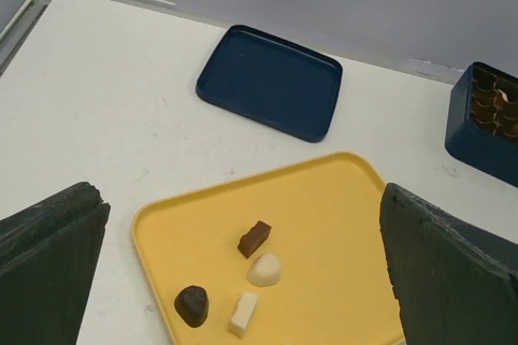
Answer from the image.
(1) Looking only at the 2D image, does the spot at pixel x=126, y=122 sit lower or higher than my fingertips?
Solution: Higher.
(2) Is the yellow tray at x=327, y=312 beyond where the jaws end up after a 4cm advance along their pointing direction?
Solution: Yep.
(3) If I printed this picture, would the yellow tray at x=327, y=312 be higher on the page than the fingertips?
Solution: Nope.
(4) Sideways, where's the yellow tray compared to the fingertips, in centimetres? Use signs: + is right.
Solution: 7.6
